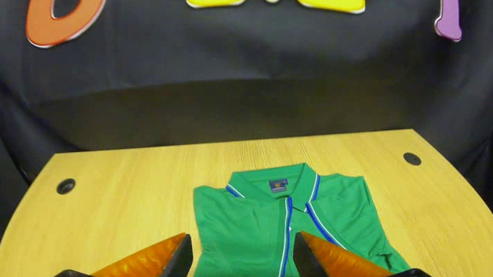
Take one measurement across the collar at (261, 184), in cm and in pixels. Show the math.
Actual size ≈ 15.7 cm
Edges: (228, 184), (318, 184)
Apparent size = 318 - 228 = 90 px
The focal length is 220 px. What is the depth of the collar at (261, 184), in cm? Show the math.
Distance = focal length × actual size / apparent size = 220 × 15.7 / 90 = 38.4 cm
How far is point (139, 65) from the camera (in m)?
0.356
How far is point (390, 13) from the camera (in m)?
0.293
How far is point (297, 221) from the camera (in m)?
0.313
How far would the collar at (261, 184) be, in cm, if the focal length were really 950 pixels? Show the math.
Distance = focal length × actual size / apparent size = 950 × 15.7 / 90 = 165.7 cm
